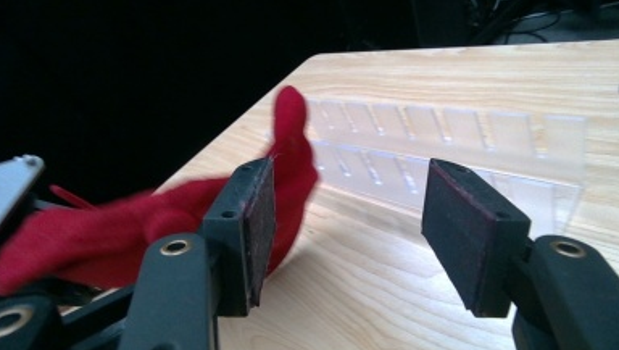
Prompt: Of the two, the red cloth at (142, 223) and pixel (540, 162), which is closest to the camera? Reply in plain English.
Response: The red cloth at (142, 223) is in front.

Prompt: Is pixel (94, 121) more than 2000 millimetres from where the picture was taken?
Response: no

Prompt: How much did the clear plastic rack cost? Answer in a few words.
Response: Can't tell from the photo.

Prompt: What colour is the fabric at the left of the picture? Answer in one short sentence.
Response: The fabric is red.

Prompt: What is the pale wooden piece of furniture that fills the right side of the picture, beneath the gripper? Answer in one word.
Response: Table

